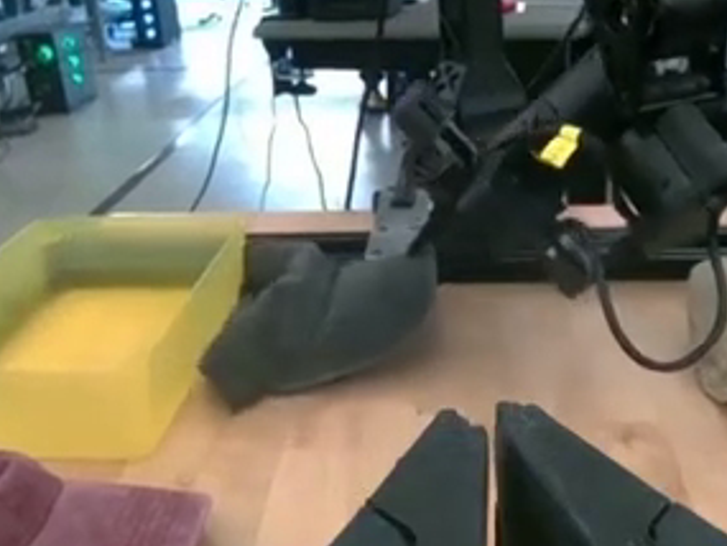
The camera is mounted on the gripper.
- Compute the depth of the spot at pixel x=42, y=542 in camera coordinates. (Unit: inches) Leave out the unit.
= 15.2
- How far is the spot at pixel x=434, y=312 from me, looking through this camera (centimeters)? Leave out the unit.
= 66.4
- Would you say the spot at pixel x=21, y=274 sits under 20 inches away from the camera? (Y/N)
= N
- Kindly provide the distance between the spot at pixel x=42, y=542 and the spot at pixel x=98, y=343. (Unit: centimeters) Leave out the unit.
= 27.7
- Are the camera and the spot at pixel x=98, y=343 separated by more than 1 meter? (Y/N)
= N
